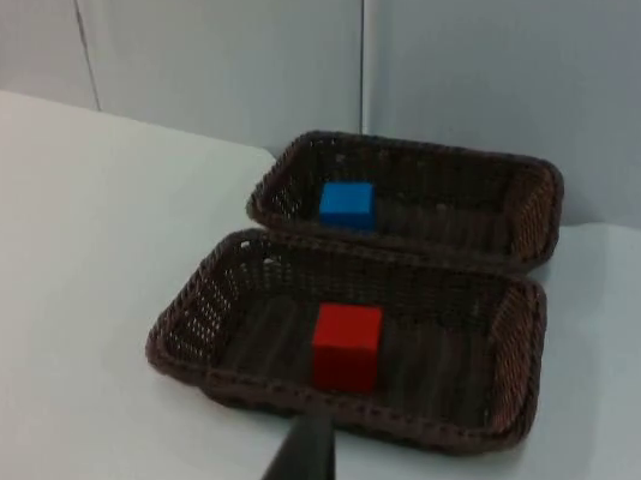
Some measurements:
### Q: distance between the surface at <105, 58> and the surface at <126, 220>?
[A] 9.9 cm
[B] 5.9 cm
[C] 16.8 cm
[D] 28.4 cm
[D]

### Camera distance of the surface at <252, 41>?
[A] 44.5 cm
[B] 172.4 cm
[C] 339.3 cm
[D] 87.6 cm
[D]

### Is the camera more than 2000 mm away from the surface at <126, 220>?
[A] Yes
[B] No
[B]

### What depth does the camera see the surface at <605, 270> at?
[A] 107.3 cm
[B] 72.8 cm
[B]

